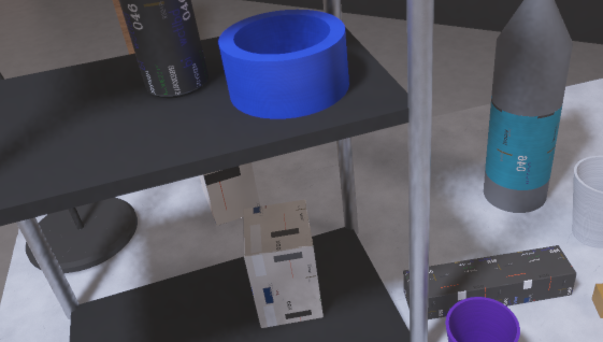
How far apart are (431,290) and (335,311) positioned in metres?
0.112

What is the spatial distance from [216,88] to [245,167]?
0.305 meters

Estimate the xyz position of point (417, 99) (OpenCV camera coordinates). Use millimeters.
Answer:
(86, -53, 422)

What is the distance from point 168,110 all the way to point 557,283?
0.464 metres

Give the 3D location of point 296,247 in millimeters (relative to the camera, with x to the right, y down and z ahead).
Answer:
(-5, 78, 592)

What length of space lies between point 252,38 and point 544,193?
0.487 m

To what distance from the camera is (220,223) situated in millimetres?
828

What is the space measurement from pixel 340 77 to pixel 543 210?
46.1 centimetres

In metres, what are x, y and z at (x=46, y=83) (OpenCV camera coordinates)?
(-0.227, -0.079, 0.536)

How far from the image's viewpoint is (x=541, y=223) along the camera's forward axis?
2.470 feet

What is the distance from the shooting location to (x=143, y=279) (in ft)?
2.501

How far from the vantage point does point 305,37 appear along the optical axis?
1.610 ft

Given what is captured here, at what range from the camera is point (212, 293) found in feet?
2.331

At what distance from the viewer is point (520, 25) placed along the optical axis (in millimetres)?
643

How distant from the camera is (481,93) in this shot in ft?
8.688

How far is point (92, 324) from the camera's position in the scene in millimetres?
695

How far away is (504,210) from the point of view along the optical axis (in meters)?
0.780
